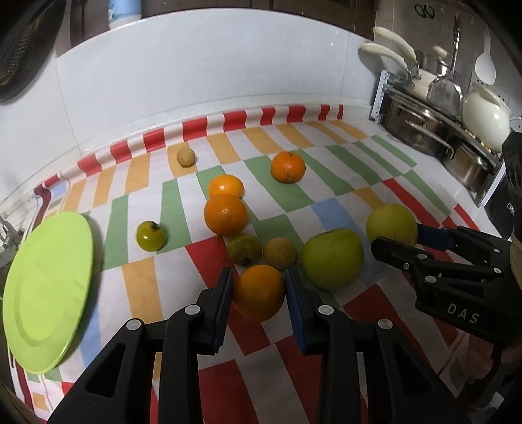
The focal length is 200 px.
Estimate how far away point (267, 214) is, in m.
0.210
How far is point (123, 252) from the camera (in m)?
0.171
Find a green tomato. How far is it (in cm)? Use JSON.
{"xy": [151, 237], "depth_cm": 16.3}
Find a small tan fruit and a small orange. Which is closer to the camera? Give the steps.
Small tan fruit: pixel (280, 253), depth ≈ 15.4 cm
Small orange: pixel (258, 295), depth ≈ 10.1 cm
Comparison: 10.1 < 15.4
Answer: small orange
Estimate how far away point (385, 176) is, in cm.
27.2
